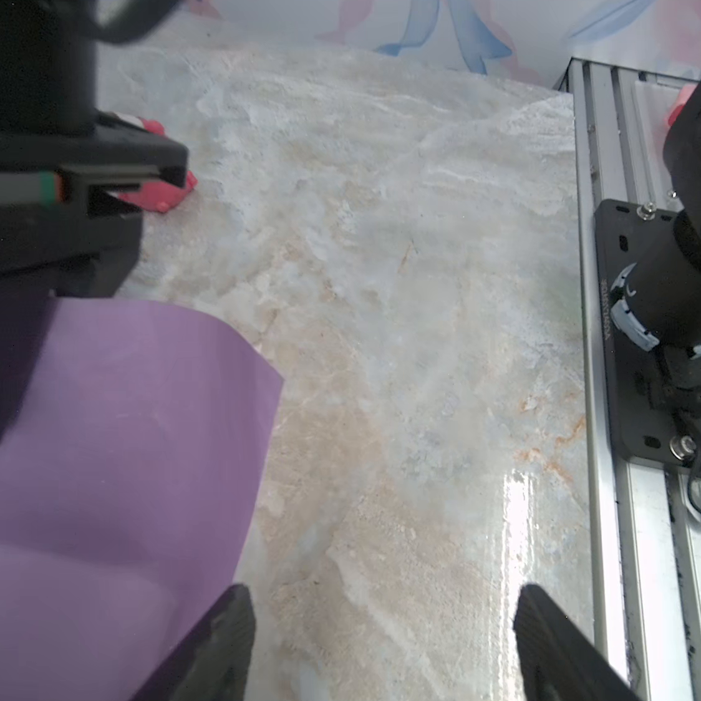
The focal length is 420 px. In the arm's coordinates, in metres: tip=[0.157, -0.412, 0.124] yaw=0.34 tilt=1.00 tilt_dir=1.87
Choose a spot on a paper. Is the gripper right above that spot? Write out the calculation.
Paper: pixel (9, 577)
Spot straight below the gripper: (375, 611)
Error right in the picture ≈ -0.164 m
Error up in the picture ≈ 0.013 m
Picture right, in the arm's axes = (cos(yaw), sin(yaw)) = (cos(0.34), sin(0.34)) = (0.943, 0.333)
Picture up, in the arm's axes = (-sin(yaw), cos(yaw)) = (-0.333, 0.943)
Move = error right * picture right + error up * picture up = -0.164 * (0.943, 0.333) + 0.013 * (-0.333, 0.943) = (-0.159, -0.042) m
New position = tip + move = (0.157, -0.412) + (-0.159, -0.042) = (-0.002, -0.454) m
Distance to move = sqrt((-0.159)^2 + (-0.042)^2) = 0.164 m
Lined up (within 0.02 m)? 0.164 >= 0.02, so no
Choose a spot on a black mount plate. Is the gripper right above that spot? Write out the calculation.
Black mount plate: pixel (641, 426)
Spot straight below the gripper: (375, 611)
Error right in the picture ≈ 0.154 m
Error up in the picture ≈ 0.087 m
Picture right, in the arm's axes = (cos(yaw), sin(yaw)) = (cos(0.34), sin(0.34)) = (0.943, 0.333)
Picture up, in the arm's axes = (-sin(yaw), cos(yaw)) = (-0.333, 0.943)
Move = error right * picture right + error up * picture up = 0.154 * (0.943, 0.333) + 0.087 * (-0.333, 0.943) = (0.116, 0.133) m
New position = tip + move = (0.157, -0.412) + (0.116, 0.133) = (0.273, -0.279) m
Distance to move = sqrt(0.116^2 + 0.133^2) = 0.176 m
Lined up (within 0.02 m)? 0.176 >= 0.02, so no
